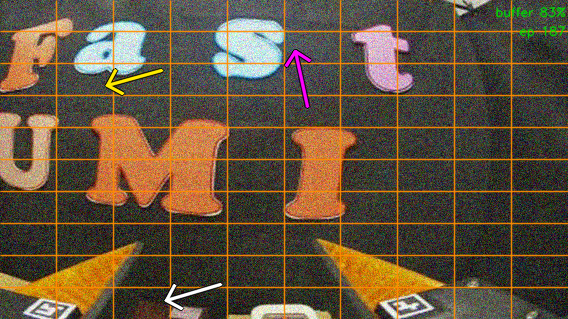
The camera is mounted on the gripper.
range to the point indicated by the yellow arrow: 73.0 centimeters
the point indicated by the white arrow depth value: 72.6 centimeters
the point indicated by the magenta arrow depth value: 80.8 centimeters
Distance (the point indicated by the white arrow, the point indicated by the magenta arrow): 85.6 centimeters
